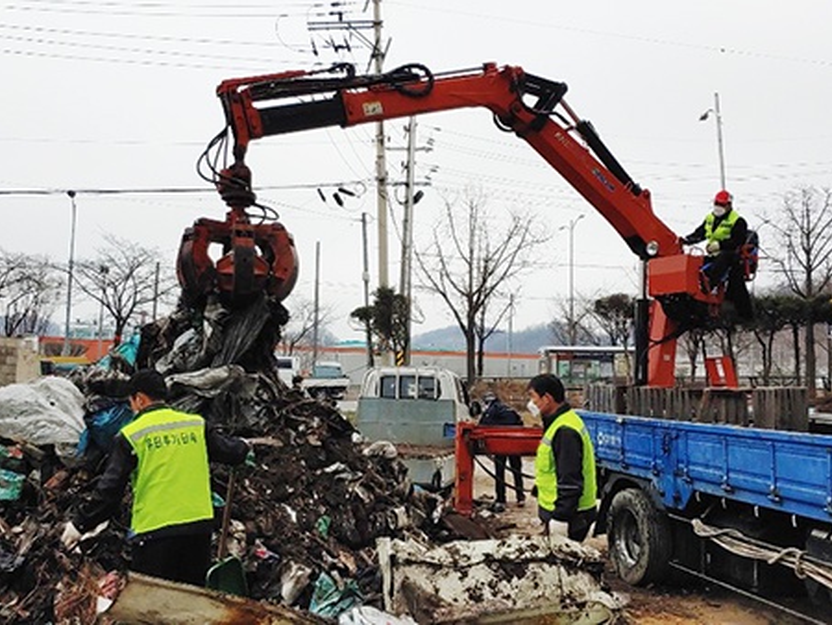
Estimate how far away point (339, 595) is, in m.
5.25
